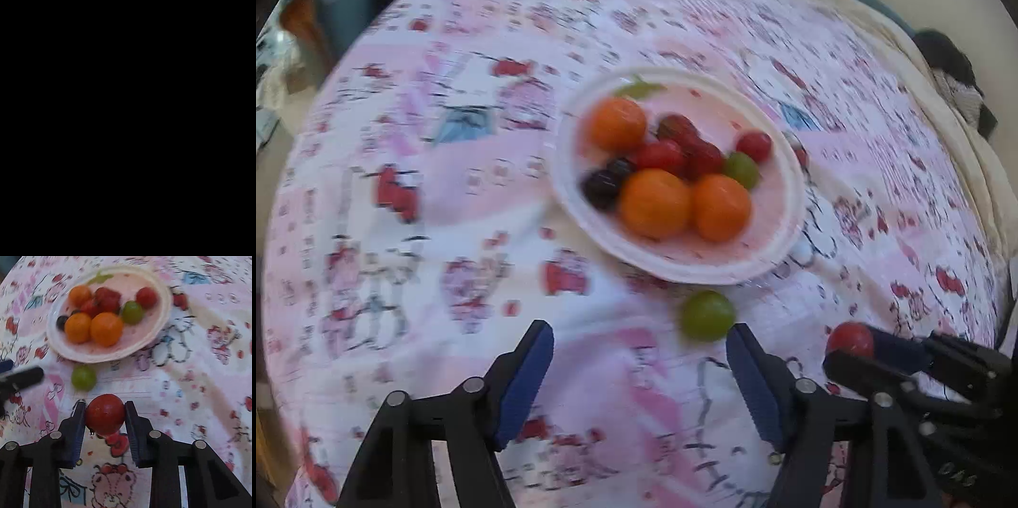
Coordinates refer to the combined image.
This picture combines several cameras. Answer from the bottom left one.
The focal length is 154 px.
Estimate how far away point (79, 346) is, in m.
0.22
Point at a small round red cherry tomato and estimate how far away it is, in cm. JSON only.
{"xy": [105, 413], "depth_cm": 10.3}
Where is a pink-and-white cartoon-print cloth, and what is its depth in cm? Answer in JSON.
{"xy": [223, 376], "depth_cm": 13.5}
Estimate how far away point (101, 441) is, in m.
0.16
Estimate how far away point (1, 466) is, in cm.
4.8
